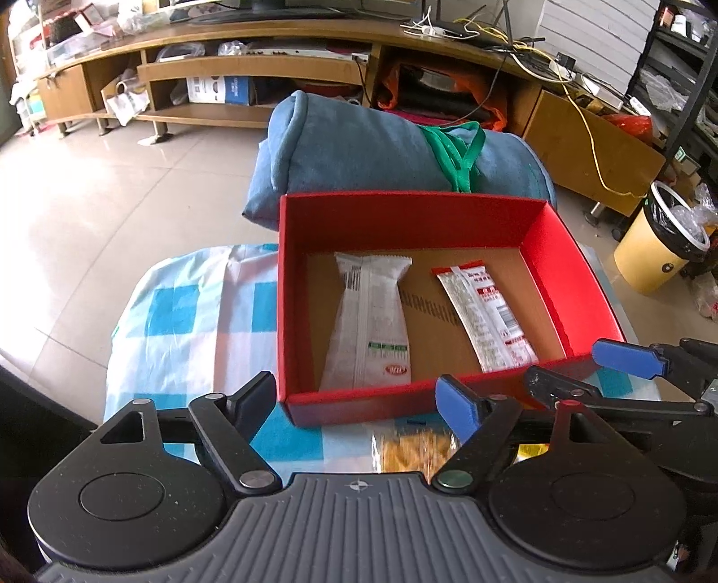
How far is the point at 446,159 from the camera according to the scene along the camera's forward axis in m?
0.35

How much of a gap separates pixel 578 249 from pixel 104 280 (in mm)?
834

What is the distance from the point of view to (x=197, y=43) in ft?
2.05

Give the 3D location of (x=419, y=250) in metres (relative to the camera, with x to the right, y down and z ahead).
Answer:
(0.062, -0.054, 0.338)

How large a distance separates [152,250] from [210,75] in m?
0.48

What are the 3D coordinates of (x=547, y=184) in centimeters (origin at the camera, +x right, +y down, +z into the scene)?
(24.2, -15.2, 36.4)

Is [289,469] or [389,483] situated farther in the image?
[289,469]

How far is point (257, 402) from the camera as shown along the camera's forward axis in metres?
0.12

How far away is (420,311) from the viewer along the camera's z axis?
0.30 metres

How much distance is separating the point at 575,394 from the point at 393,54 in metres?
0.84

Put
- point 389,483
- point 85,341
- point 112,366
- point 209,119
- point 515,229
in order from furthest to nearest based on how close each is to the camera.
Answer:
1. point 209,119
2. point 85,341
3. point 515,229
4. point 112,366
5. point 389,483

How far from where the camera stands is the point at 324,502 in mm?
54

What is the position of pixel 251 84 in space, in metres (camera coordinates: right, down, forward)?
(-0.297, -0.603, 0.747)

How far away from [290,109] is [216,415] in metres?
0.33

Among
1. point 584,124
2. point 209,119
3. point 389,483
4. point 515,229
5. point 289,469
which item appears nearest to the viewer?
point 389,483

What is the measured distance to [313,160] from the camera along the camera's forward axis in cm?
28.1

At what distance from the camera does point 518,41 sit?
64.4 cm

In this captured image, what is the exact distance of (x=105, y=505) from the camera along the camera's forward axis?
0.135 feet

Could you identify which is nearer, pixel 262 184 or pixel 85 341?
pixel 262 184

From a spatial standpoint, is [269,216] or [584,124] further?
[584,124]

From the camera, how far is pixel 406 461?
0.20 metres

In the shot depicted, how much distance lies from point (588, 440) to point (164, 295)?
0.33 m

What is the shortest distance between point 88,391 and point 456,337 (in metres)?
0.61
